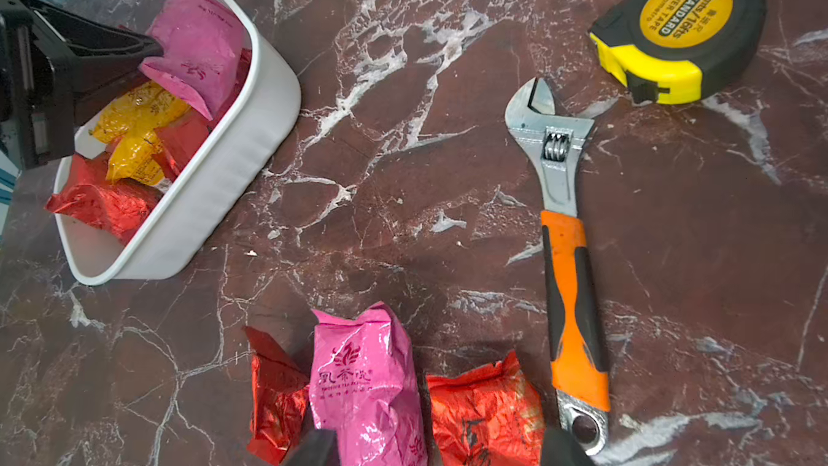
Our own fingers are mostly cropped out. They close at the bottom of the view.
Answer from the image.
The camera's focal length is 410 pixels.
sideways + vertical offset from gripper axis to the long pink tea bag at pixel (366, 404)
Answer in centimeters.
The gripper should go 4 cm to the left and 10 cm down.
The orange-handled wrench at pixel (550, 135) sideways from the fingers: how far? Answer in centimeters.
Maybe 7 cm to the right.
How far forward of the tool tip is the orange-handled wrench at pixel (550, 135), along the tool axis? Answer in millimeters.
I'd say 187 mm.
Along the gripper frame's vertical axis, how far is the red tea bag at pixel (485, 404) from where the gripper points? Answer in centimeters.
The TCP, moving up or down in the tool frame to center on the red tea bag at pixel (485, 404), needs to go 10 cm down.
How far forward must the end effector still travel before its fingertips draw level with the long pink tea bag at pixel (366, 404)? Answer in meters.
Approximately 0.10 m.
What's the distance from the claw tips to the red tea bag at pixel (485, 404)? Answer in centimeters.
My estimate: 14 cm.
